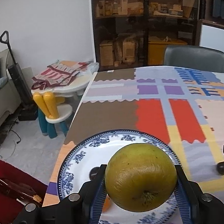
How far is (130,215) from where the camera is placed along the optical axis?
187mm

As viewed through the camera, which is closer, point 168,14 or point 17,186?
point 17,186

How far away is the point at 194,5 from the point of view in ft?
2.878

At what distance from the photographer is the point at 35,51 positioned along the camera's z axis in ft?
5.077

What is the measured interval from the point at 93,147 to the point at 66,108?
43.54 inches

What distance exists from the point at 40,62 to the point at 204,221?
192.7 centimetres

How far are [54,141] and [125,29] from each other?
118.6cm

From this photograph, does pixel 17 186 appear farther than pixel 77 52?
No

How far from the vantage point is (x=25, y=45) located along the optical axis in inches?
59.04

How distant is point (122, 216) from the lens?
189 mm

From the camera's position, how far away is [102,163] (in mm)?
276

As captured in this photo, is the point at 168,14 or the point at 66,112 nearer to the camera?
the point at 168,14

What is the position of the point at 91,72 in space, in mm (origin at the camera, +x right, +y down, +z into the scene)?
(-180, -335, 1274)

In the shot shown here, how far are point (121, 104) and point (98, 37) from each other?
3.226ft

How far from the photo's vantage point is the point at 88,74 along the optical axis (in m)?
1.279

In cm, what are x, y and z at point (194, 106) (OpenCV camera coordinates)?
(23.3, -2.1, 39.8)

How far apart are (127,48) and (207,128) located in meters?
1.135

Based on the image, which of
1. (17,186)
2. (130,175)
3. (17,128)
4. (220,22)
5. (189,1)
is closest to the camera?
(130,175)

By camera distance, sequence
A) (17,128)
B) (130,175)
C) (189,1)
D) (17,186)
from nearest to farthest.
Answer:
(130,175)
(17,186)
(189,1)
(17,128)

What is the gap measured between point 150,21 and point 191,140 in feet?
4.076

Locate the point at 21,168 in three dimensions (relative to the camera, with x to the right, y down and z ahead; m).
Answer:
(-0.842, 0.470, 1.165)

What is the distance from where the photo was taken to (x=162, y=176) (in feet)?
0.260

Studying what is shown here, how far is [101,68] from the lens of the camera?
4.468ft
